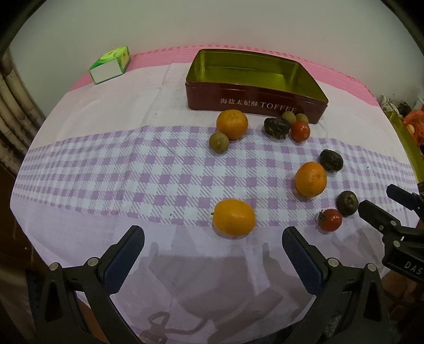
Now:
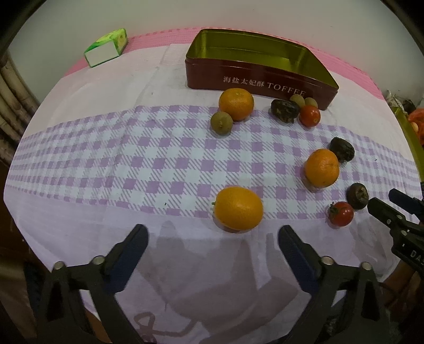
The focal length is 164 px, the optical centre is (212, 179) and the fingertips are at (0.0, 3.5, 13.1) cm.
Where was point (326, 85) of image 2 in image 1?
[317, 101]
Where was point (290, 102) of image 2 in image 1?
[282, 120]
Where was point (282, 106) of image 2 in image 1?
[274, 124]
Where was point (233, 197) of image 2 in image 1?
[229, 207]
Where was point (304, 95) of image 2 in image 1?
[295, 111]
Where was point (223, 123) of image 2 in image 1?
[220, 143]
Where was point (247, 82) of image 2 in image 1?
[242, 103]
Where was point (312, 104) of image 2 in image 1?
[303, 120]
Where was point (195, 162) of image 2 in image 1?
[196, 178]
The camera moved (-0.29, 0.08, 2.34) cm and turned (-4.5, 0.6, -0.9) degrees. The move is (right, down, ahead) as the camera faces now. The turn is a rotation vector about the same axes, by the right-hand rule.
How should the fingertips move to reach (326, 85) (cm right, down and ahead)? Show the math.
In image 1: (317, 101)
Lens distortion: too large to triangulate
Depth ≈ 16.4 cm
Right of the camera ≈ 16.5 cm
Down from the camera ≈ -13.5 cm
Offset = (right, down, depth) - fingertips = (16.5, -13.5, 16.4) - (0.0, 3.5, 13.1) = (16.5, -17.0, 3.3) cm
Between the fingers? no
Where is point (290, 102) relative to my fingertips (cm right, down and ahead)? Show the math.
In image 1: (282, 120)
Lens distortion: too large to triangulate
Depth ≈ 17.3 cm
Right of the camera ≈ 9.9 cm
Down from the camera ≈ -9.7 cm
Offset = (right, down, depth) - fingertips = (9.9, -9.7, 17.3) - (0.0, 3.5, 13.1) = (9.9, -13.2, 4.2) cm
Between the fingers? no
